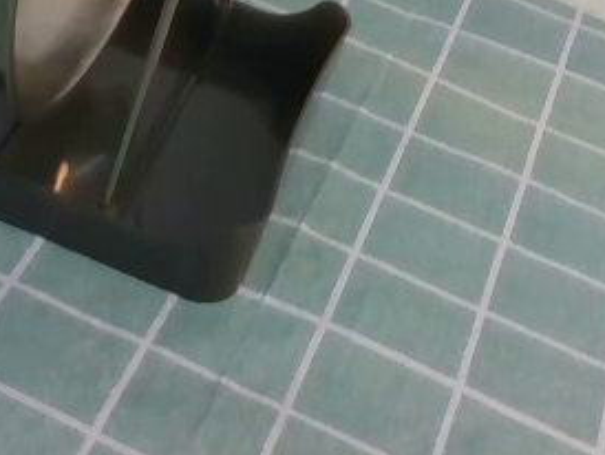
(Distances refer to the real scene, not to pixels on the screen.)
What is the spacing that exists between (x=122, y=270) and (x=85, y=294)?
0.056 ft

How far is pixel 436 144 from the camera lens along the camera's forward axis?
535 mm

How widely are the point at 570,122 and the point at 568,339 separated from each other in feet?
0.413

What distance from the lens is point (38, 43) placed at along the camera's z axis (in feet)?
1.418

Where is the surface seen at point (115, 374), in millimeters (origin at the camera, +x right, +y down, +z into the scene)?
(-57, 45, 407)

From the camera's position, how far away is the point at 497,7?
619 millimetres

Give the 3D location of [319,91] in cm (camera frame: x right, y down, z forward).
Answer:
(0.7, -5.4, 53.6)

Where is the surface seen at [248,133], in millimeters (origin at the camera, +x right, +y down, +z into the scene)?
(-20, -36, 505)

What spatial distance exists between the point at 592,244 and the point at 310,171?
111 millimetres

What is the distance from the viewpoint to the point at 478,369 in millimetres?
455

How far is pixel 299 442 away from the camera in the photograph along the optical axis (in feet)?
1.343

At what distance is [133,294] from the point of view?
431 millimetres

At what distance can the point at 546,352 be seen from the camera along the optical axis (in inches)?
18.55

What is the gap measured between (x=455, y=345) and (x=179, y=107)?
137 mm

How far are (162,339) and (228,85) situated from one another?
0.135 meters

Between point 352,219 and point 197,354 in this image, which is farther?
point 352,219

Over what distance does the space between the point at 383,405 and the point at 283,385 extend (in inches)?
1.28

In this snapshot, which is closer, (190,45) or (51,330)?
(51,330)

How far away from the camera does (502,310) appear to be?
0.479m

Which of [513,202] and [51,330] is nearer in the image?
[51,330]

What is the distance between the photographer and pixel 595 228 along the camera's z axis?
527 mm
